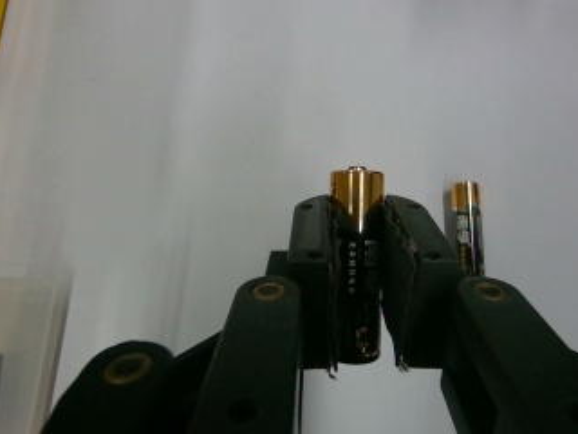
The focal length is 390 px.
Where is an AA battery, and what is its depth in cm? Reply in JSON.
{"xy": [354, 183], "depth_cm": 9.1}
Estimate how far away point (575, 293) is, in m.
0.196
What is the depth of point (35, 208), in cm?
22.3
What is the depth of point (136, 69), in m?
0.235
